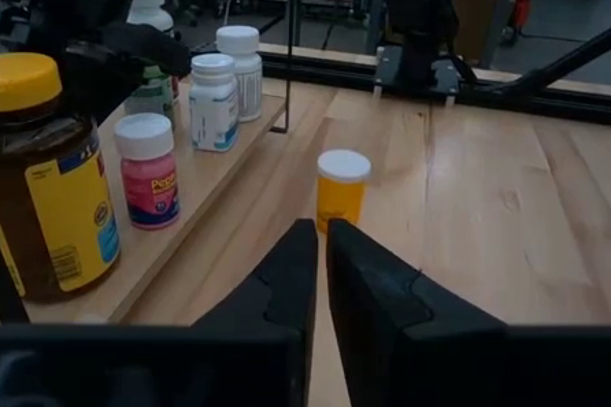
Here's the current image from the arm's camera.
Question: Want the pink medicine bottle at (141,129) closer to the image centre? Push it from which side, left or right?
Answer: left

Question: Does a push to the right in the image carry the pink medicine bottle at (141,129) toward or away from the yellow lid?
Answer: away from

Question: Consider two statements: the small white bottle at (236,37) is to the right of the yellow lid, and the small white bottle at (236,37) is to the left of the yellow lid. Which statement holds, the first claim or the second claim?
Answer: the first claim

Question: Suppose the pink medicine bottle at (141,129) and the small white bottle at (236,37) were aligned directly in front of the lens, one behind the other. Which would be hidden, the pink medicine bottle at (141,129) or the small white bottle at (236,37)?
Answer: the small white bottle

